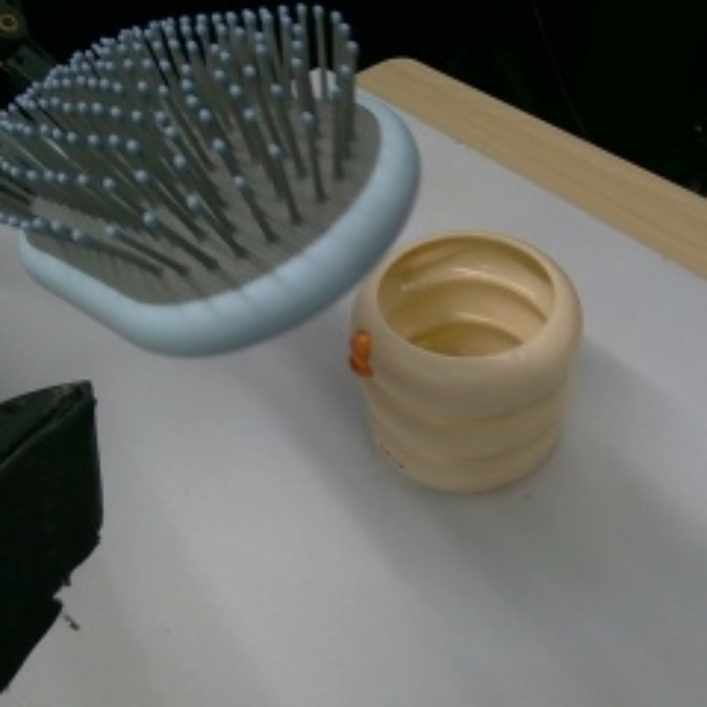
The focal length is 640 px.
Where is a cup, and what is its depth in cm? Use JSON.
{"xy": [466, 360], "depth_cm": 25.7}
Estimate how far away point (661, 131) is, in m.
1.375
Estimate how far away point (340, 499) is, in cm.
33.5
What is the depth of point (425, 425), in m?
0.285
